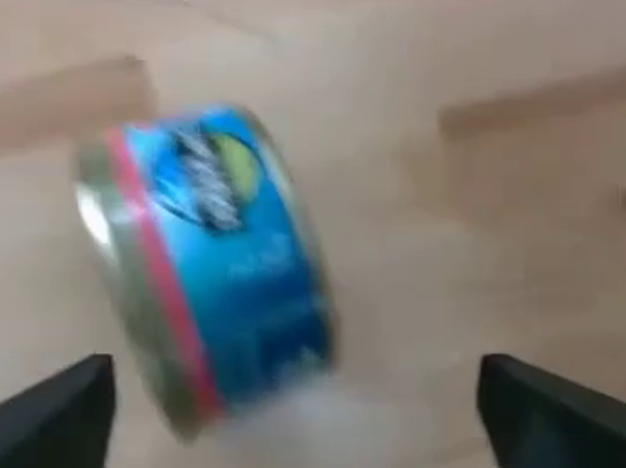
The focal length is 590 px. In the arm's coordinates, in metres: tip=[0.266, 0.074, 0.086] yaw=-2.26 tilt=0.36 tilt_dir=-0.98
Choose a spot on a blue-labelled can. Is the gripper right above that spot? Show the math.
Blue-labelled can: at (204, 271)
Spot straight below the gripper: (282, 361)
Offset right in the picture ≈ -0.018 m
Offset up in the picture ≈ 0.020 m
Picture right, in the arm's axes = (cos(yaw), sin(yaw)) = (cos(-2.26), sin(-2.26)) = (-0.636, -0.772)
Picture up, in the arm's axes = (-sin(yaw), cos(yaw)) = (0.772, -0.636)
Move = offset right × picture right + offset up × picture up = -0.018 × (-0.636, -0.772) + 0.020 × (0.772, -0.636) = (0.027, 0.001) m
Goal = tip + move = (0.266, 0.074) + (0.027, 0.001) = (0.293, 0.075) m
Distance to move = √(0.027² + 0.001²) = 0.027 m
Lined up (within 0.02 m)? 0.027 ≥ 0.02, so no
